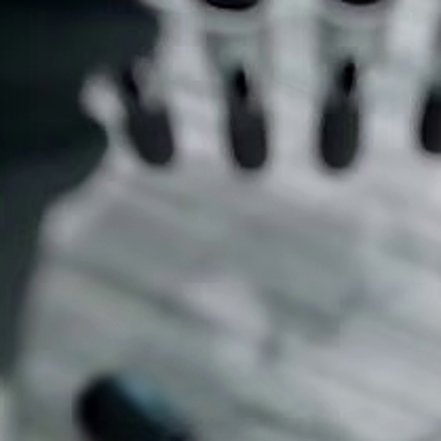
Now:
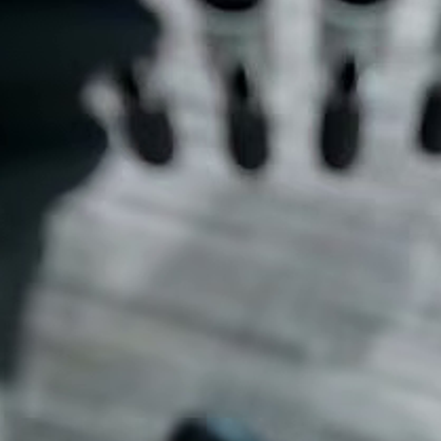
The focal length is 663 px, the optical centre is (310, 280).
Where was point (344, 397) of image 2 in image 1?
[258, 373]
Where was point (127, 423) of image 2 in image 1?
[45, 373]
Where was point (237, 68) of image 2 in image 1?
on the gripper
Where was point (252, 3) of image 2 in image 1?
on the gripper
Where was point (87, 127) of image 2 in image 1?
on the gripper
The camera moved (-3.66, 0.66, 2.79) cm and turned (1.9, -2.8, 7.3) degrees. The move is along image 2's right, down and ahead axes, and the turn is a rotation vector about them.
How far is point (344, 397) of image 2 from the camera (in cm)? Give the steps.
In image 1: (258, 373)
Lens distortion: small
Without the rotation = (258, 373) rotated by (-1.9, 2.8, -7.3) degrees = (304, 399)
Shift in x = 304 - 344 = -40 px
Pixels from centre = 304 - 310 = -6 px
Depth = (focal length · move right - pixels from centre · move ahead) / shift = (663 · (-3.66) - (-6) · 2.79) / (-40) = (-2426.58 - (-16.74)) / (-40) = -2409.84 / (-40) = 60.2 cm
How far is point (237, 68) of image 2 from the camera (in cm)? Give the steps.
In image 1: it moves with the camera, so can't triangulate
Estimated depth ≈ 16.4 cm
